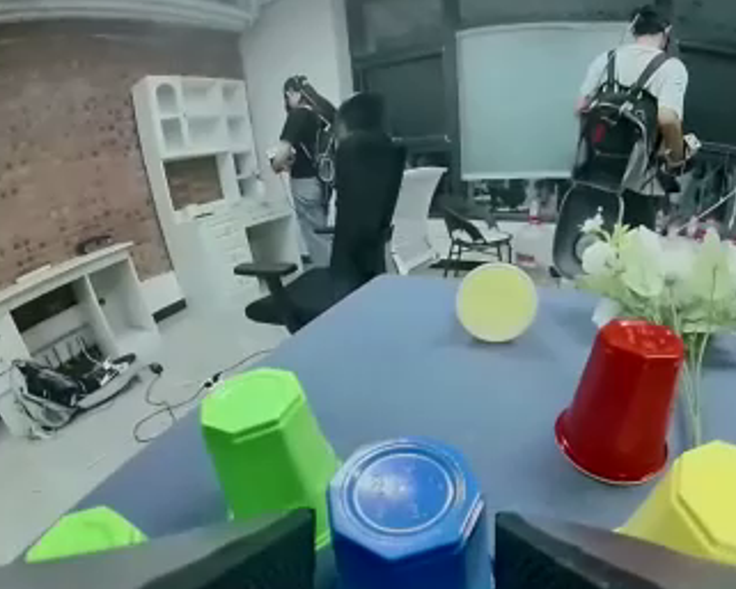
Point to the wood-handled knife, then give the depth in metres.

Not in this picture.

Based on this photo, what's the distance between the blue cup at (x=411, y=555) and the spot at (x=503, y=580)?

0.028 meters.

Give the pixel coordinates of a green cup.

(x=269, y=443)

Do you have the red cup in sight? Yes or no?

Yes.

